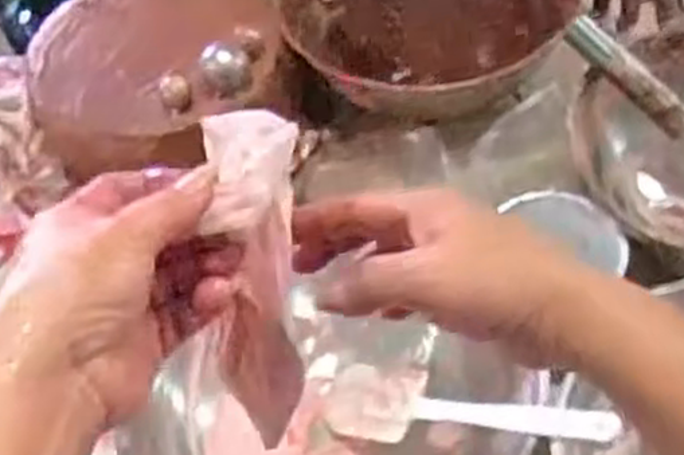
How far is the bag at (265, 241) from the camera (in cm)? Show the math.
Edge pixels: (257, 109), (265, 447)
Actual size ≈ 14.4 cm
Apparent size = sqrt((265 - 257)^2 + (447 - 109)^2) = 338 px
Focal length ≈ 1010 px
Depth = focal length * actual size / apparent size = 1010 * 14.4 / 338 = 43.0 cm
